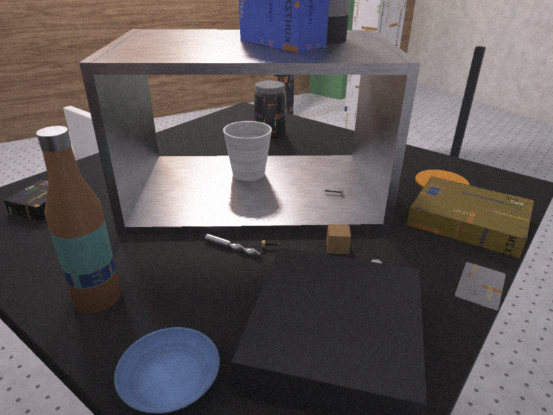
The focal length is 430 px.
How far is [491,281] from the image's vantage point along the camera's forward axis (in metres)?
0.600

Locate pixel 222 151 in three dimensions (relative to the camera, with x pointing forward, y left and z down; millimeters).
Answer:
(983, 123, -129)

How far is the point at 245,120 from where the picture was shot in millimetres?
1164

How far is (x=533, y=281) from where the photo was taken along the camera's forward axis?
1637 millimetres

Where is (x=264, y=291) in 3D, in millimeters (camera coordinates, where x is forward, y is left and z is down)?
(504, 14, 98)

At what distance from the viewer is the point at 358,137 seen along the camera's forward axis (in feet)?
2.853

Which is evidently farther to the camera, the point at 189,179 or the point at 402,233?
the point at 189,179

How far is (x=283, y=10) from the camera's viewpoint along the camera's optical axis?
0.609 m

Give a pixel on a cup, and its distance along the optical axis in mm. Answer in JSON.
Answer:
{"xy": [247, 149], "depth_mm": 779}

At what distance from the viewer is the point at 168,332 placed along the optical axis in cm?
49.1

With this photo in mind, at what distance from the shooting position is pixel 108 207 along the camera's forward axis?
2.513 feet

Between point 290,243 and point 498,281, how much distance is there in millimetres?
301

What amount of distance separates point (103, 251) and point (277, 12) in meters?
0.407

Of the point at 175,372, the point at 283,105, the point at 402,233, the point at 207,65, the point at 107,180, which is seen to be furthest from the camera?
the point at 283,105

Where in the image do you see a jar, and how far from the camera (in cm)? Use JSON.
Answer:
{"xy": [271, 106], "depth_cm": 100.3}

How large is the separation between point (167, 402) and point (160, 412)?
1.16 inches

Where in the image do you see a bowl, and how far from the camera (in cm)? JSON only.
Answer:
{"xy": [166, 370], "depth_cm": 46.6}

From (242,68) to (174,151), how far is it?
45.9 centimetres

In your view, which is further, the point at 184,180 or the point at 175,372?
the point at 184,180

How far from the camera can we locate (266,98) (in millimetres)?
995
